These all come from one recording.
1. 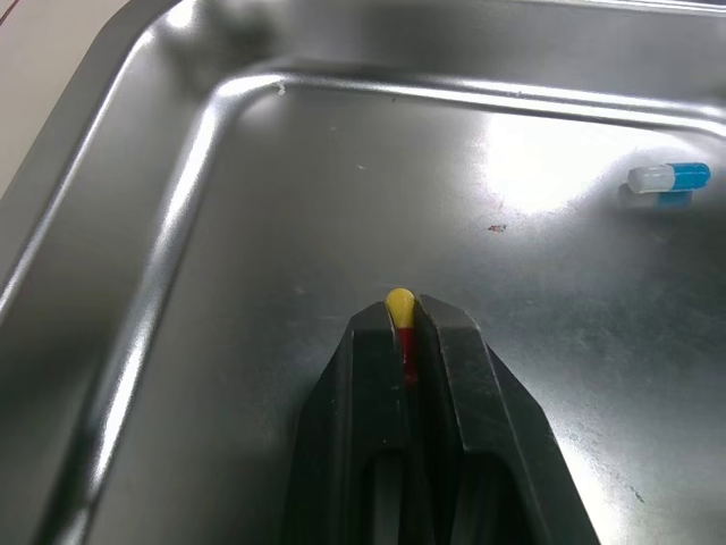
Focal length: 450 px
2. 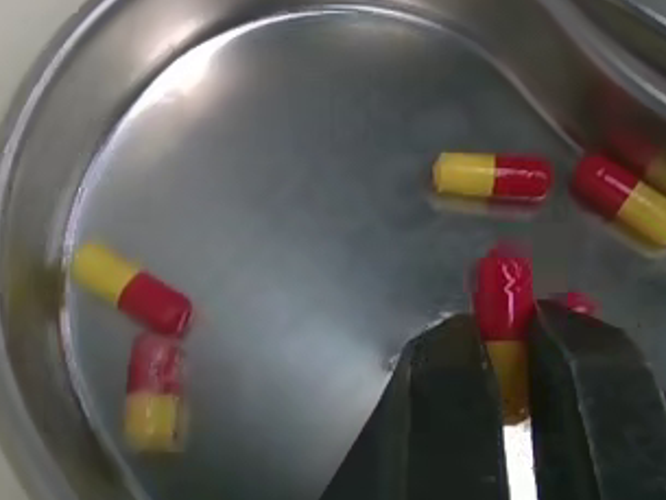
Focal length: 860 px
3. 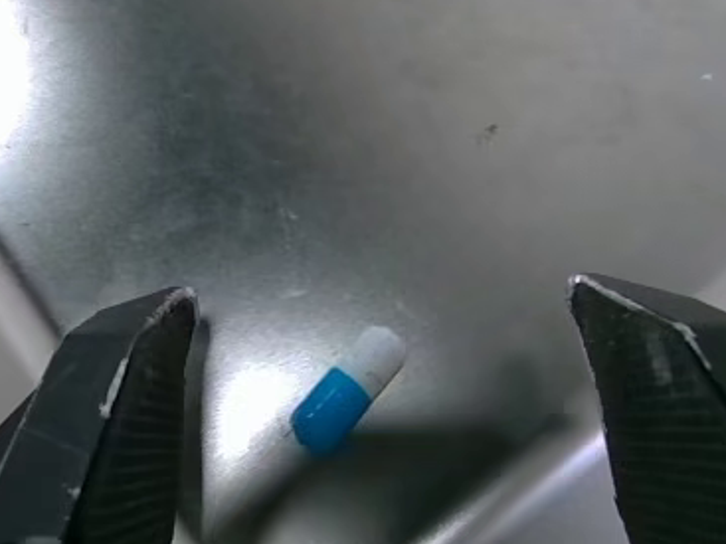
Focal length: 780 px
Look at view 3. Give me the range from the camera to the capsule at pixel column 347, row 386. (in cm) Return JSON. {"answer_cm": 10.9}
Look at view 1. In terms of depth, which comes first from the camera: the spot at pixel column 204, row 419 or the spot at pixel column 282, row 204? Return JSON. {"answer": "spot at pixel column 204, row 419"}
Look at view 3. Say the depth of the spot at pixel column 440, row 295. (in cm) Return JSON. {"answer_cm": 11.7}
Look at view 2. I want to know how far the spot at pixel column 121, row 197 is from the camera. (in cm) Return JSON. {"answer_cm": 15.1}
